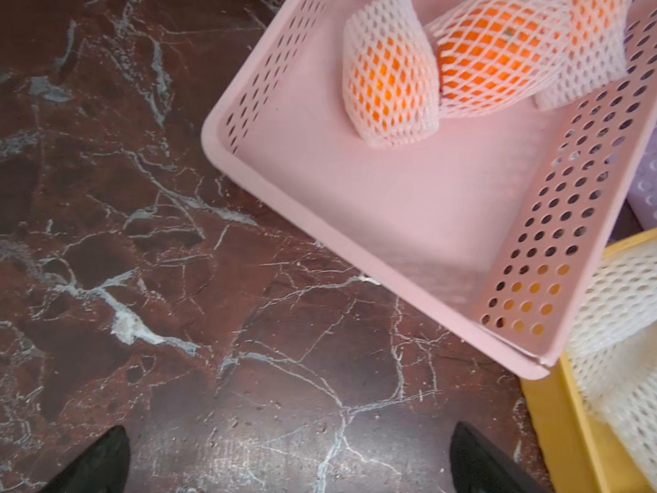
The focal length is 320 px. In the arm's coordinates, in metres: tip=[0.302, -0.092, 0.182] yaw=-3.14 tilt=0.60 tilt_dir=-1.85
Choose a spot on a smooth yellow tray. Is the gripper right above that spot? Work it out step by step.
Smooth yellow tray: pixel (599, 482)
Where the gripper would land: (250, 343)
Error right in the image ≈ 0.235 m
Error up in the image ≈ -0.083 m
Image right, in the arm's axes = (cos(yaw), sin(yaw)) = (cos(-3.14), sin(-3.14)) = (-1.000, -0.002)
Image up, in the arm's axes = (-sin(yaw), cos(yaw)) = (0.002, -1.000)
Move = error right × image right + error up × image up = 0.235 × (-1.000, -0.002) + (-0.083) × (0.002, -1.000) = (-0.235, 0.083) m
New position = tip + move = (0.302, -0.092) + (-0.235, 0.083) = (0.067, -0.009) m
Distance to move = √((-0.235)² + 0.083²) = 0.249 m
Lined up (within 0.02 m)? 0.249 ≥ 0.02, so no
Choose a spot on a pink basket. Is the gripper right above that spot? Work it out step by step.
Pink basket: pixel (474, 217)
Where the gripper would land: (250, 343)
Error right in the image ≈ 0.199 m
Error up in the image ≈ 0.100 m
Image right, in the arm's axes = (cos(yaw), sin(yaw)) = (cos(-3.14), sin(-3.14)) = (-1.000, -0.002)
Image up, in the arm's axes = (-sin(yaw), cos(yaw)) = (0.002, -1.000)
Move = error right × image right + error up × image up = 0.199 × (-1.000, -0.002) + 0.100 × (0.002, -1.000) = (-0.199, -0.100) m
New position = tip + move = (0.302, -0.092) + (-0.199, -0.100) = (0.103, -0.192) m
Distance to move = √((-0.199)² + (-0.100)²) = 0.223 m
Lined up (within 0.02 m)? 0.223 ≥ 0.02, so no
